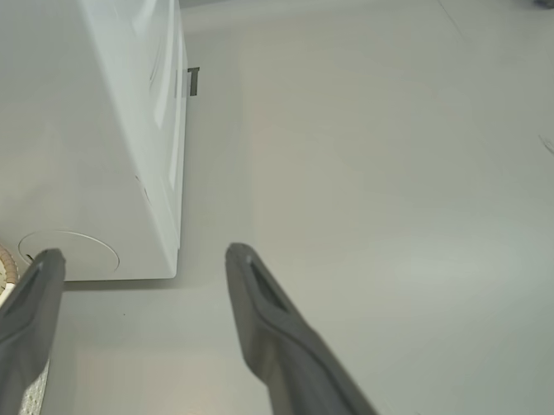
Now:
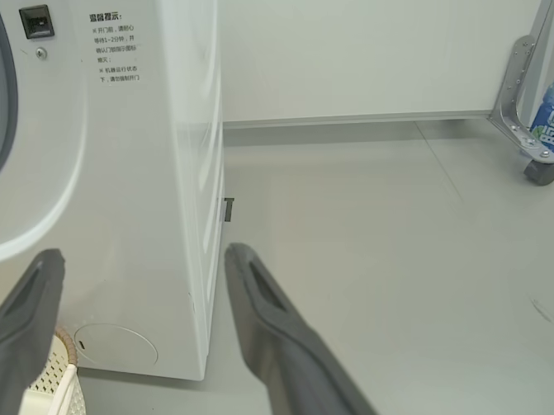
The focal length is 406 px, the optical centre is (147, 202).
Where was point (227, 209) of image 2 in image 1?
[192, 82]
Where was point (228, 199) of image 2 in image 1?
[192, 69]
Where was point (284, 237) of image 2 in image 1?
[258, 103]
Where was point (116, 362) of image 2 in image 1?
[72, 271]
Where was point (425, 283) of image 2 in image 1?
[422, 135]
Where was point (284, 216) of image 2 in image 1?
[257, 79]
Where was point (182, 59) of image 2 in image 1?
out of view
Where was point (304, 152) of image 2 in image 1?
[277, 0]
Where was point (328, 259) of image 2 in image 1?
[310, 122]
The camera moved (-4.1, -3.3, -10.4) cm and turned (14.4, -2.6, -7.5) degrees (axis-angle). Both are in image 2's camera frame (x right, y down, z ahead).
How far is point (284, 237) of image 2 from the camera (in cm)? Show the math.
Same point in image 1: (258, 103)
Lens distortion: small
With the camera's turn undone = (258, 103) rotated by (-14.4, 2.6, 7.5) degrees = (280, 222)
Parallax in y = 222 - 237 = -15 px
Pixels from centre = 222 - 202 = 20 px
Depth = (focal length * move down - pixels from centre * move ahead) / parallax = (406 * (-3.3) - 20 * (-10.4)) / (-15) = (-1339.8 - (-208)) / (-15) = -1131.8 / (-15) = 75.5 cm
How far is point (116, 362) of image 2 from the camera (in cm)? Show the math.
Same point in image 1: (72, 271)
Lens distortion: small
With the camera's turn undone = (72, 271) rotated by (-14.4, 2.6, 7.5) degrees = (70, 371)
Parallax in x = 70 - 116 = -46 px
Pixels from centre = 70 - 147 = -77 px
Depth = (focal length * move right - pixels from centre * move ahead) / parallax = (406 * (-4.1) - (-77) * (-10.4)) / (-46) = (-1664.6 - 800.8) / (-46) = -2465.4 / (-46) = 53.6 cm
